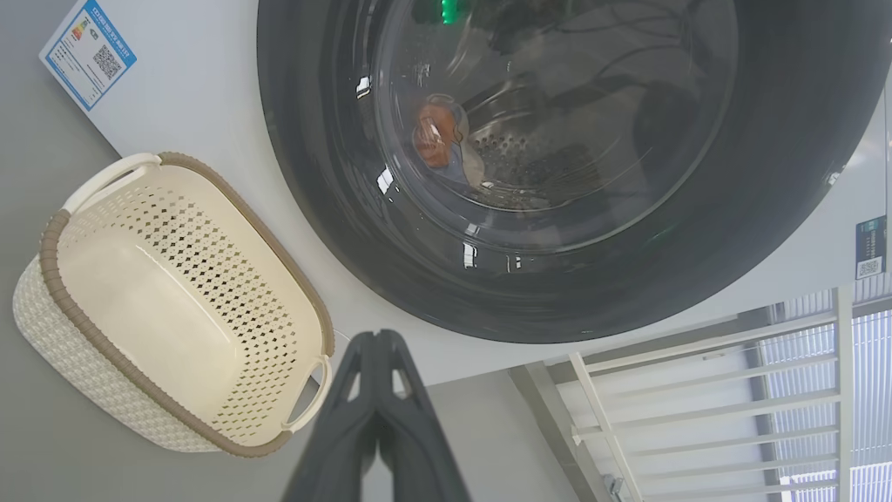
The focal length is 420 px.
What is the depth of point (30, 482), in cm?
32.4
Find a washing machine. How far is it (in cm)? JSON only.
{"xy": [564, 157], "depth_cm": 39.5}
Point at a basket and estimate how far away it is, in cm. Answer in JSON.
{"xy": [168, 309], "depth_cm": 48.8}
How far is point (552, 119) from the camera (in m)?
0.38
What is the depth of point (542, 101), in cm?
38.1
